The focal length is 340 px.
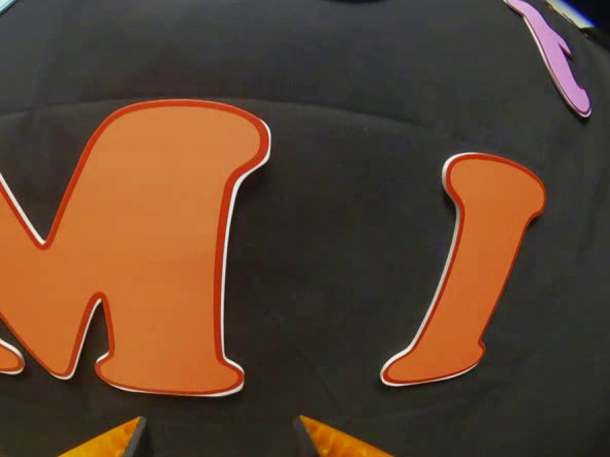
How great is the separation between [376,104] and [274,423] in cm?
37.2

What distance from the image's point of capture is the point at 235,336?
26.6 cm

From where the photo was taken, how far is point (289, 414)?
0.306 metres

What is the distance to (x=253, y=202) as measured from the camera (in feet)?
0.815

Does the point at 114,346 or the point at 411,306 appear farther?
the point at 411,306

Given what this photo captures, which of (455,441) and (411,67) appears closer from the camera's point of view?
(411,67)

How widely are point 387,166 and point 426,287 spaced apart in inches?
5.24

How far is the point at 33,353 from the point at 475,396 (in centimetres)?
56.4

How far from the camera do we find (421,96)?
0.272 meters

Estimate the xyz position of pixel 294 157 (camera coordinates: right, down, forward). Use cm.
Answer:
(-0.6, -6.2, 25.1)

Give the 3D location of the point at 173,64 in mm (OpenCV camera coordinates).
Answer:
(-89, -151, 217)

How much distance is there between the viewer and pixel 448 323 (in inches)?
12.71

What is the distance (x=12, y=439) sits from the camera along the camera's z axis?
0.753 feet

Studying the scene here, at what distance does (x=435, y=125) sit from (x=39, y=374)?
0.474 meters

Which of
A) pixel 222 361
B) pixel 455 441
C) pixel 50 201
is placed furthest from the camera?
pixel 455 441

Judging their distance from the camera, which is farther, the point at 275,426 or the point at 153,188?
the point at 275,426

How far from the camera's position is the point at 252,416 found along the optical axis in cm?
29.4

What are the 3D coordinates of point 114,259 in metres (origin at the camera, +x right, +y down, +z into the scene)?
(-0.144, 0.023, 0.221)

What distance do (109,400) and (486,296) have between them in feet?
1.397

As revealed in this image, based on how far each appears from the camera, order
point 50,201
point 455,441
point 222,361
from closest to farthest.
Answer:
point 50,201 < point 222,361 < point 455,441

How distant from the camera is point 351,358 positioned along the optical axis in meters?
0.304

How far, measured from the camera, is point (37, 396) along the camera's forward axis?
0.735ft

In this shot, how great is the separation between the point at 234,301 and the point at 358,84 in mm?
234
